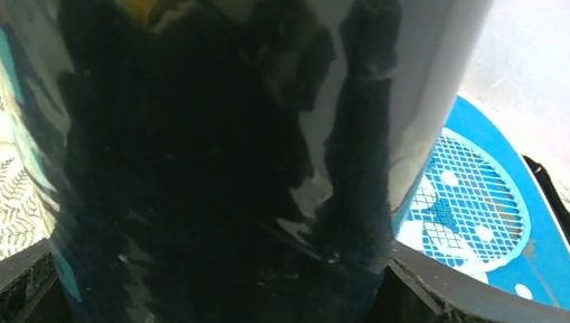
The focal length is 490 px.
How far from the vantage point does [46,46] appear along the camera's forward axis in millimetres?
48

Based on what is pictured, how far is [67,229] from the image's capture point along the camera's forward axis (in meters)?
0.068

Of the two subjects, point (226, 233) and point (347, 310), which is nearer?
point (226, 233)

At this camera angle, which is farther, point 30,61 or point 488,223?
point 488,223

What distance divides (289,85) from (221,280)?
31 mm

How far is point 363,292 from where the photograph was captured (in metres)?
0.087

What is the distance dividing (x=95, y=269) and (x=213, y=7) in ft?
0.152

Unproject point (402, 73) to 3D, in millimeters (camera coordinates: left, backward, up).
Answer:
(-13, -57, 10)

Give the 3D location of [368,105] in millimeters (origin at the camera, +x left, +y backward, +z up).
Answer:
(-9, -57, 6)

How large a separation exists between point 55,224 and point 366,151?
4.7 cm

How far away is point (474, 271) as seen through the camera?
0.459 metres

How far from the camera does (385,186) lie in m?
0.070

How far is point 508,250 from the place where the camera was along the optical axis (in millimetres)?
489

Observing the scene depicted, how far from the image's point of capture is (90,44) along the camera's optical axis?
47mm

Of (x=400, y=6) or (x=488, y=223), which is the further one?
(x=488, y=223)

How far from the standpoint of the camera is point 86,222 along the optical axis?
64mm
